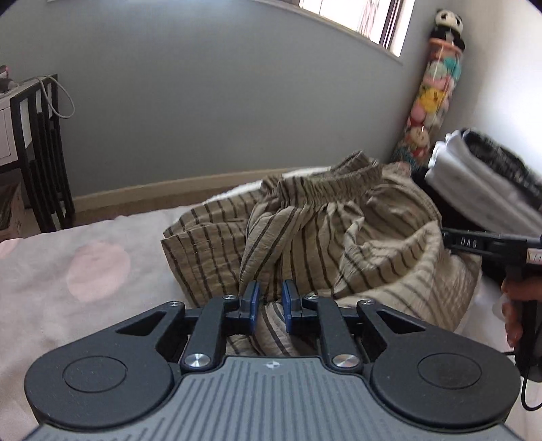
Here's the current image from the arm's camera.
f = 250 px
So how far away from us is point [112, 307] in this picture? Reply in plain English.
It's roughly 18.2cm from the lens.

distance camera point [210, 314]
Reply in plain English.
I'd say 8.6cm.

Are the camera and point [339, 190] separated by more than 49cm? Yes or no?
no

